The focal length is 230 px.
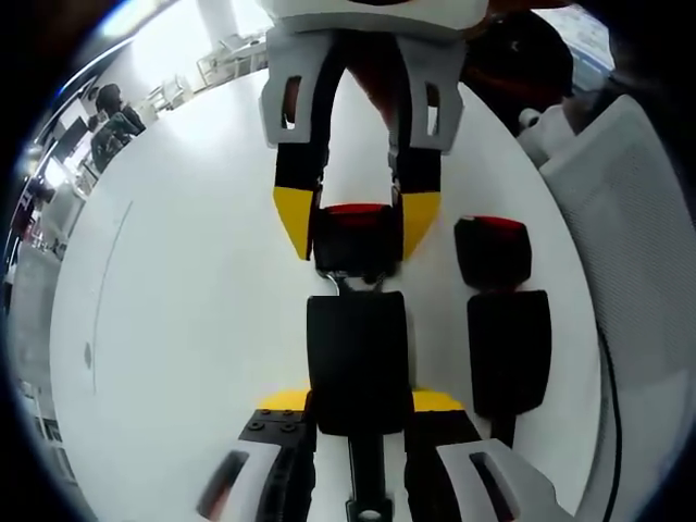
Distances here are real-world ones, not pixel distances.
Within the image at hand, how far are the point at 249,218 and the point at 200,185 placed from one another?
103 millimetres

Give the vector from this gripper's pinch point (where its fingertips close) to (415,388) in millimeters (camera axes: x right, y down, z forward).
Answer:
(30, 8, 9)

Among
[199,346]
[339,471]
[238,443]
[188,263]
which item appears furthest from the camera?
[188,263]

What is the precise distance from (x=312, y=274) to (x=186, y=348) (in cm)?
12.0

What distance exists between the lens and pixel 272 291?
5.92 inches

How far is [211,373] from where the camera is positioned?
0.429 ft

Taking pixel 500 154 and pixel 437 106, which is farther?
pixel 500 154

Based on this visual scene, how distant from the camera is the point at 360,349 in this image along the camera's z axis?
0.348 ft

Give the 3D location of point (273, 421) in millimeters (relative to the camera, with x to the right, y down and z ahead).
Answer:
(-32, 53, 70)

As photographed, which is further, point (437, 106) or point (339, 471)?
point (339, 471)

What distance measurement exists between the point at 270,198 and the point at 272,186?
15 millimetres

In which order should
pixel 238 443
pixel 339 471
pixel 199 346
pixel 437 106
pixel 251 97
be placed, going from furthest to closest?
1. pixel 251 97
2. pixel 199 346
3. pixel 339 471
4. pixel 437 106
5. pixel 238 443

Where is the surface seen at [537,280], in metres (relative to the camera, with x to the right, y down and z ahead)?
(0.142, 0.002, 0.144)

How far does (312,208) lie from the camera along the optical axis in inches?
4.61

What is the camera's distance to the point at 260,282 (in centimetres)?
15.3

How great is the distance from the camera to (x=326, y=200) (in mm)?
175

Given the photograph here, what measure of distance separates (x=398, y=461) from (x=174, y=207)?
0.316m

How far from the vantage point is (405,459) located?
108 millimetres

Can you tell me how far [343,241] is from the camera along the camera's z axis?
130 millimetres

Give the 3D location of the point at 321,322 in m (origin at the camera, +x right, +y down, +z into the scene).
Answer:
(-0.019, 0.022, 0.111)

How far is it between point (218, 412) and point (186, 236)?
160 millimetres

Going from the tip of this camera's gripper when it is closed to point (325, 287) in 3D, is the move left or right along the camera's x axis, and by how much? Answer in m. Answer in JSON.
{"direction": "left", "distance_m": 0.026}

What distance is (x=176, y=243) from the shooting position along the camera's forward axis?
0.172 m

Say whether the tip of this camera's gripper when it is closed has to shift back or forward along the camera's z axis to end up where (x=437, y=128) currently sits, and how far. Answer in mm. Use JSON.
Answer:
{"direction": "back", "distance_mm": 23}

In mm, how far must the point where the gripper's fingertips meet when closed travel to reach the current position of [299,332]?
54

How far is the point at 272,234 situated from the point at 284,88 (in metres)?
0.111

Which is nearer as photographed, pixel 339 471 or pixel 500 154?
pixel 339 471
